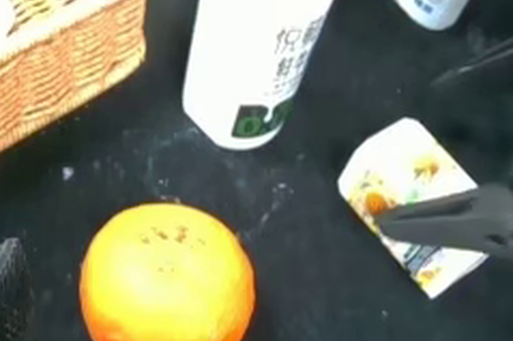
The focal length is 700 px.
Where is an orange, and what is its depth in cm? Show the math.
Location: (168, 297)
Opposite edges: (80, 294), (254, 294)
Size in the image = 254 − 80 = 174 px
Actual size ≈ 6.8 cm
Depth = focal length × actual size / size in the image = 700 × 6.8 / 174 = 27.4 cm
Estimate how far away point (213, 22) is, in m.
0.316
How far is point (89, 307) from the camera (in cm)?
27.1
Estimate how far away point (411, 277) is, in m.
0.360
